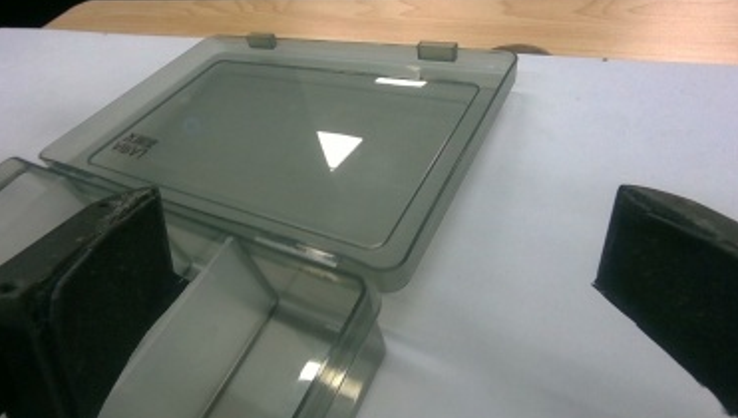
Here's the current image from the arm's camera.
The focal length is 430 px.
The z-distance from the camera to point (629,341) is 13.1 centimeters.
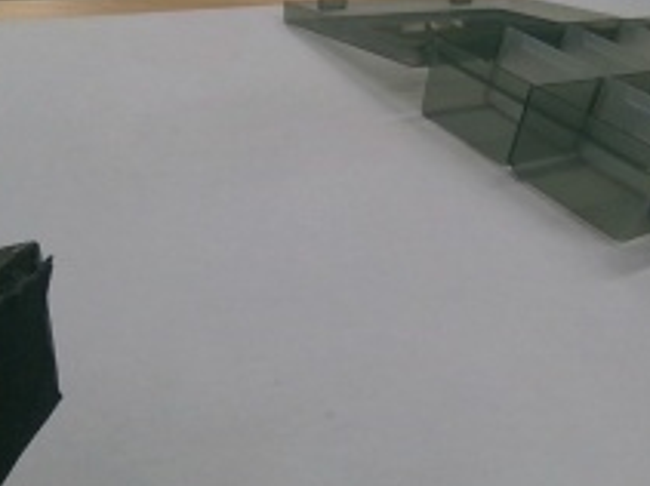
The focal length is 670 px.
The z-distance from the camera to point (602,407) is 19.4 centimeters.
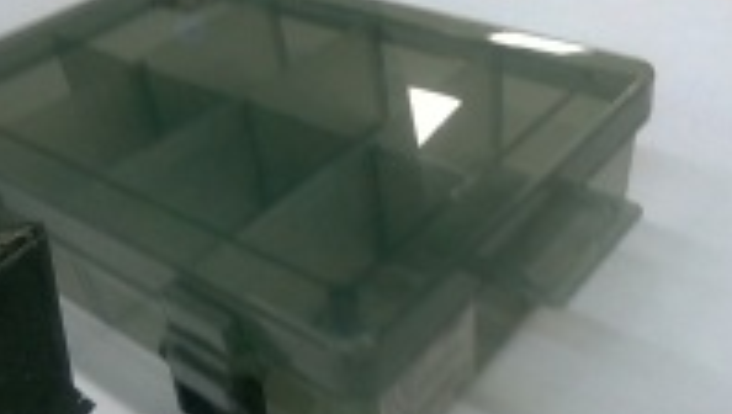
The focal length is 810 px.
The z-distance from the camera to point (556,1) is 38.0 centimeters.
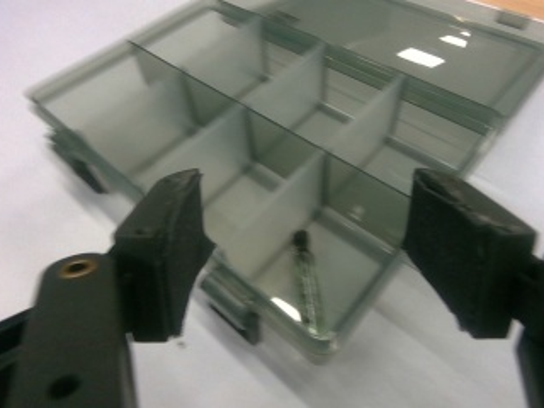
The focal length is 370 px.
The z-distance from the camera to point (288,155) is 17.7 centimeters.
